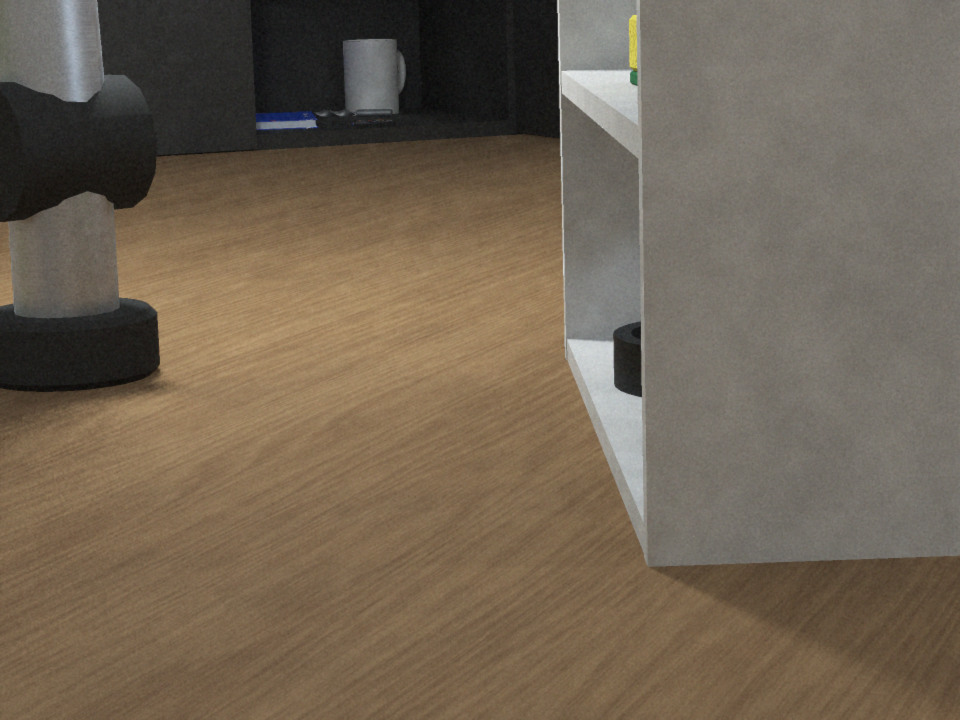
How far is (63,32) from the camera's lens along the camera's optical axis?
41.77 inches

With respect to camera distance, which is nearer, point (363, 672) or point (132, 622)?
point (363, 672)

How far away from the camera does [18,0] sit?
1056 millimetres

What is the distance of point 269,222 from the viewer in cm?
175.6

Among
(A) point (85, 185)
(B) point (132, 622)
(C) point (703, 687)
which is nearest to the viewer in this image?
(C) point (703, 687)

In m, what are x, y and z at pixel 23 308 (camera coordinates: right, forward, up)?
(-0.233, 1.088, 0.026)

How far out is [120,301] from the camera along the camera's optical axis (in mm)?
1129

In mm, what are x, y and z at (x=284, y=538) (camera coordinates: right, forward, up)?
(-72, 785, -66)

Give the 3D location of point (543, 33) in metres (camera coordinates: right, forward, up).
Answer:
(0.074, 2.477, 0.379)

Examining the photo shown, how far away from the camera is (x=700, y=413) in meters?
0.726

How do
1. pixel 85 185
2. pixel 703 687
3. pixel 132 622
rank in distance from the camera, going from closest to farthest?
1. pixel 703 687
2. pixel 132 622
3. pixel 85 185

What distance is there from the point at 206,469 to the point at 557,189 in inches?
42.67

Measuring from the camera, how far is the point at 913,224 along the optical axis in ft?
2.350

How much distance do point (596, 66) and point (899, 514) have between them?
418 mm

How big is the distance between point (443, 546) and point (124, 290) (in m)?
0.684

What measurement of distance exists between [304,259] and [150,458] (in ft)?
2.035

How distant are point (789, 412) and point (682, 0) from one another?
14.4 centimetres

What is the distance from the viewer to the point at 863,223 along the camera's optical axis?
0.716 m

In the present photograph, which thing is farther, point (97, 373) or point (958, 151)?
point (97, 373)

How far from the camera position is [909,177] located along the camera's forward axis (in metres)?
0.713

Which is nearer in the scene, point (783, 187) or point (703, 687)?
point (703, 687)

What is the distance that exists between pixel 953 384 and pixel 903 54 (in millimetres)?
113

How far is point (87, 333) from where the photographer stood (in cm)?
106.6
